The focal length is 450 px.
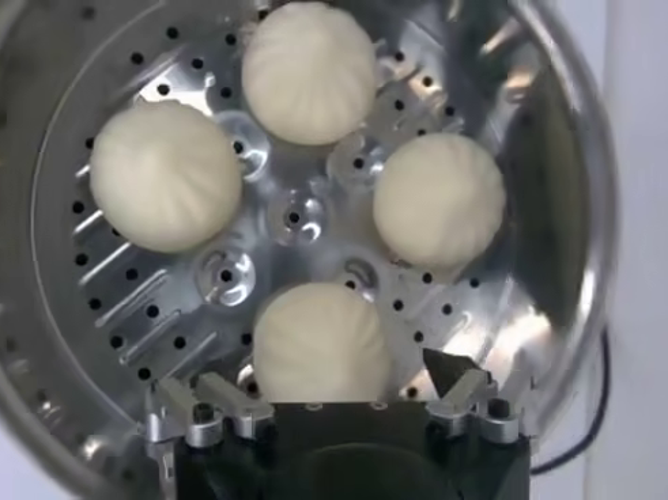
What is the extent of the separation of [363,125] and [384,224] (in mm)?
71

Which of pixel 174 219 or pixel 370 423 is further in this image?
pixel 174 219

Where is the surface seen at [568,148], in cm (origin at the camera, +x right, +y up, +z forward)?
(11.8, 5.1, 23.1)

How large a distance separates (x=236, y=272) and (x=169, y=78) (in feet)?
0.39

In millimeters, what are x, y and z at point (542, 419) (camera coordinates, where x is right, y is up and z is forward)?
(99, -81, 215)

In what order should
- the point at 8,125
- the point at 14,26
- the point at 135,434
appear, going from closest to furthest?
the point at 14,26 → the point at 8,125 → the point at 135,434

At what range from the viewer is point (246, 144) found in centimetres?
25.9

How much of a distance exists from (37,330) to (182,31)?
0.18 metres

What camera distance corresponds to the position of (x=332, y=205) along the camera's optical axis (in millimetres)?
268

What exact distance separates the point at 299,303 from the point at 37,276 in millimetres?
139

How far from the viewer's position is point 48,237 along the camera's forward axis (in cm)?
23.0

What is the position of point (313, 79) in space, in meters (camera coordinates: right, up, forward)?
(-0.010, 0.085, 0.225)

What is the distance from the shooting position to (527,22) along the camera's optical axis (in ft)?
0.74

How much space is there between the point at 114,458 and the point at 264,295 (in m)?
0.11

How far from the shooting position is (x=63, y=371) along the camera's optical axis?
0.22 meters

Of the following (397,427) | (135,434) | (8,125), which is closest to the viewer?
(397,427)

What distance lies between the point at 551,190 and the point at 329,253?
12.4cm

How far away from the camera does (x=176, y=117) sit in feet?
0.69

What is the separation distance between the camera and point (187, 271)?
249 millimetres

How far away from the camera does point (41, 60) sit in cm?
20.5

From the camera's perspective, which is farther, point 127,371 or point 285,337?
point 127,371

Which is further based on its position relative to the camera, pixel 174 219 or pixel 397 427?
pixel 174 219

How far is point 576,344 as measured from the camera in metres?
0.22
